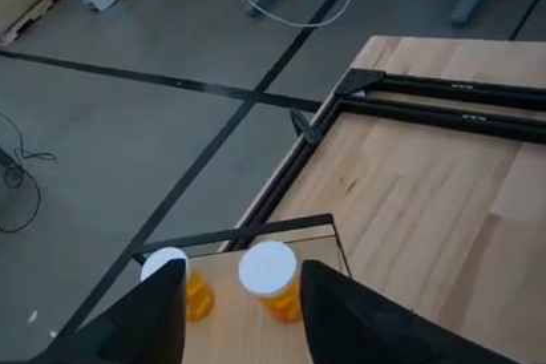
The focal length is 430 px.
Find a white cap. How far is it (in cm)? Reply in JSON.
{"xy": [267, 263], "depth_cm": 32.4}
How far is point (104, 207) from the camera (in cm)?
216.5
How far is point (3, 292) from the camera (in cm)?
207.4
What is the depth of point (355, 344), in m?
0.076
